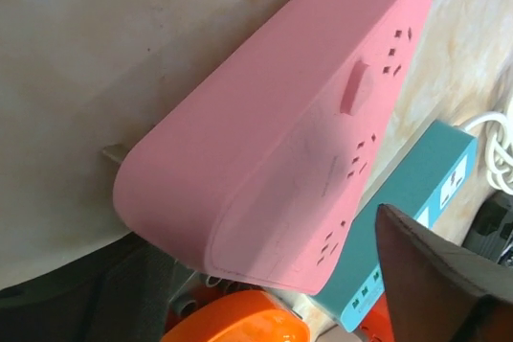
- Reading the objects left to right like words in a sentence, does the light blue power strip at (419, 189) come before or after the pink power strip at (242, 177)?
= after
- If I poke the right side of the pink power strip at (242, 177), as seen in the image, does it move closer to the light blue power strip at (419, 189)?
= no
